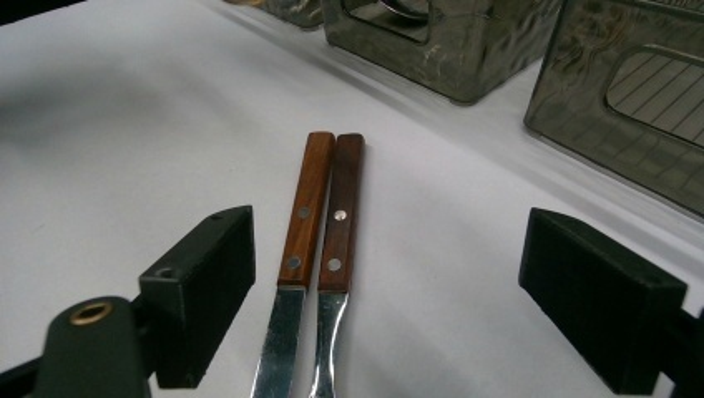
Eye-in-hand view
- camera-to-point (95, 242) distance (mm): 187
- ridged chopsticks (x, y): Not visible.
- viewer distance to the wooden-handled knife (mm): 167
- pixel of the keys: No keys visible.
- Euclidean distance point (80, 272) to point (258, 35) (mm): 252
